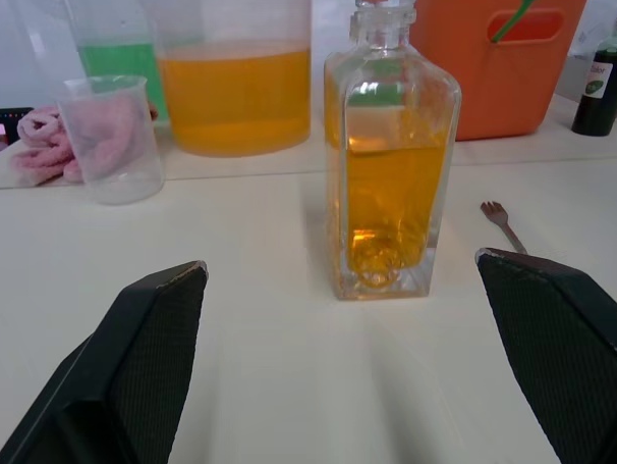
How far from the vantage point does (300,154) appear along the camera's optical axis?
43.1 cm

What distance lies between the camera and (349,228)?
0.685ft

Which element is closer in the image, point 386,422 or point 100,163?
point 386,422

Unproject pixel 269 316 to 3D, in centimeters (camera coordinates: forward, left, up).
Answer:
(21.7, 2.1, -4.6)

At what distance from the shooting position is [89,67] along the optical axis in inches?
19.34

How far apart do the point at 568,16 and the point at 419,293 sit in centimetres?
33.6

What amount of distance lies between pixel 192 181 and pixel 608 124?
0.44 meters

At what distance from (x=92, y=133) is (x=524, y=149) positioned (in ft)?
1.34

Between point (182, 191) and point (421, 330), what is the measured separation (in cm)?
24.9

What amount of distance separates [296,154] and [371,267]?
24.1 cm

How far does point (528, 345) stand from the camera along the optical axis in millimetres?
80

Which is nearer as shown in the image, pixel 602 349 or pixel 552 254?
pixel 602 349

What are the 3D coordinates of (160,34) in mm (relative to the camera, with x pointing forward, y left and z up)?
(355, 134, 178)

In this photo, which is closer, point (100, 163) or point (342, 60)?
point (342, 60)

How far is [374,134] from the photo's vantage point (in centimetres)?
18.6

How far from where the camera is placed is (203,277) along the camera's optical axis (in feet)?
0.33

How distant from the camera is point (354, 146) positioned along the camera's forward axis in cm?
18.9

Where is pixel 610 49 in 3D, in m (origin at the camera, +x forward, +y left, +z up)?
(0.400, -0.307, 0.185)

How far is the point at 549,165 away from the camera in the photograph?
0.38m

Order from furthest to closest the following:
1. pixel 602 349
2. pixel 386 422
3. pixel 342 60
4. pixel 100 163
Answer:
1. pixel 100 163
2. pixel 342 60
3. pixel 386 422
4. pixel 602 349

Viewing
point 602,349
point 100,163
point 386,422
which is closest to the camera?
point 602,349

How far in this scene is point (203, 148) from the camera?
1.361 feet

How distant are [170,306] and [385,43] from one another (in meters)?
0.17
